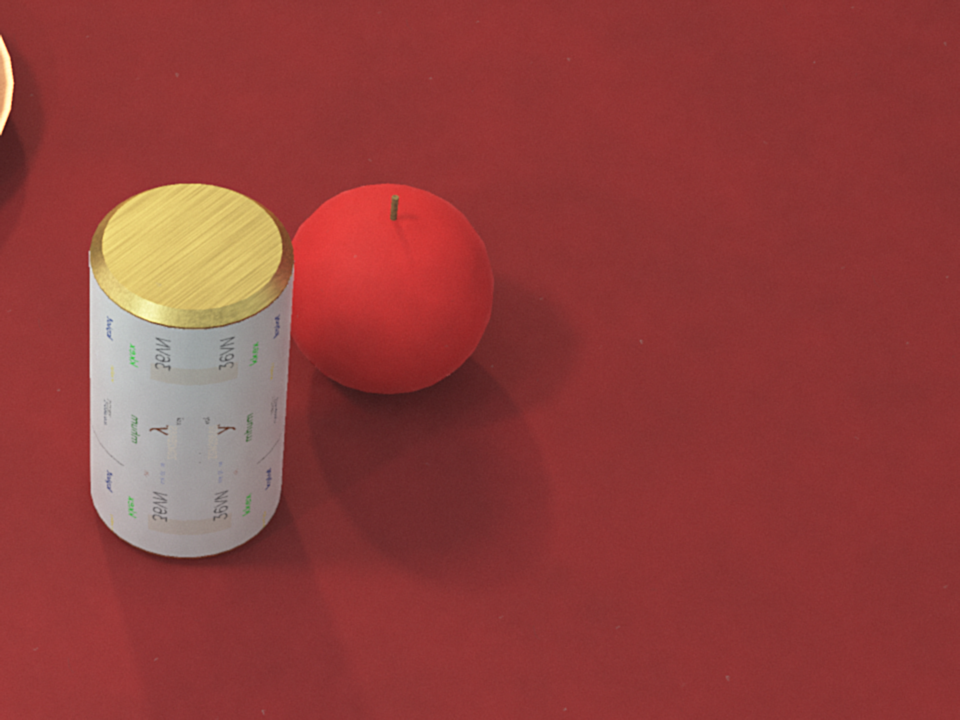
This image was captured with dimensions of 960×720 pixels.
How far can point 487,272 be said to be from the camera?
1.17 metres

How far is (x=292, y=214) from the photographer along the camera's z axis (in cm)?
125.3

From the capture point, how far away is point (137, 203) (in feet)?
3.53

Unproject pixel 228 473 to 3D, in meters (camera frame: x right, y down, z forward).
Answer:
(-0.084, 0.038, 1.101)

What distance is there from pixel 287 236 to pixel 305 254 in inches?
3.25

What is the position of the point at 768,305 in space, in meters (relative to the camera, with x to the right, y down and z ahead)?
(0.109, -0.021, 1.240)

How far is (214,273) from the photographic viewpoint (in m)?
1.06

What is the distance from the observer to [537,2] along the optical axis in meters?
1.35

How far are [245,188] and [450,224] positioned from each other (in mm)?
128

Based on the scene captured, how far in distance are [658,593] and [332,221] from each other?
0.17 meters

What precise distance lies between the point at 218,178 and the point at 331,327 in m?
0.14

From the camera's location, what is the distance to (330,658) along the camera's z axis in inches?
43.60

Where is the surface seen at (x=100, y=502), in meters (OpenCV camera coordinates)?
(-0.130, 0.049, 1.130)

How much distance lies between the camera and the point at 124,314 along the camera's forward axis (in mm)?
1050

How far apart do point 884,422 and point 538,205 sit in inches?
6.42

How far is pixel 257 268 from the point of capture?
1059mm

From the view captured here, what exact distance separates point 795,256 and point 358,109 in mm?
182

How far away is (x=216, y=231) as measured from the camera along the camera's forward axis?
3.509 ft
